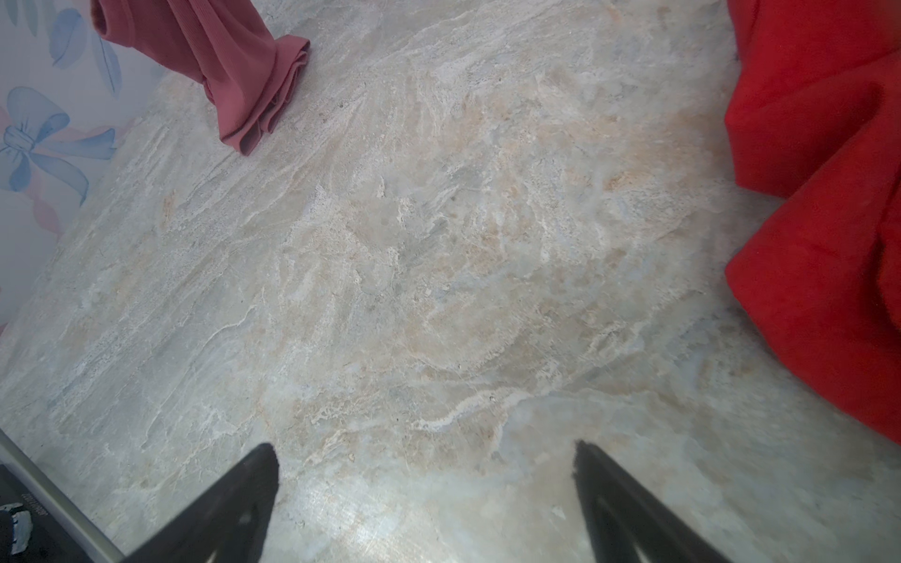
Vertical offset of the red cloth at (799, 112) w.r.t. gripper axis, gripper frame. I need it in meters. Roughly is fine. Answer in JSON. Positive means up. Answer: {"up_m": 0.09}
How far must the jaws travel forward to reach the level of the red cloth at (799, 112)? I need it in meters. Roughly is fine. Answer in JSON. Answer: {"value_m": 0.13}
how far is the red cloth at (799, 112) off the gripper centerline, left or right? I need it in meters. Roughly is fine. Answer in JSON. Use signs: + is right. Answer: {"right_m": 0.21}
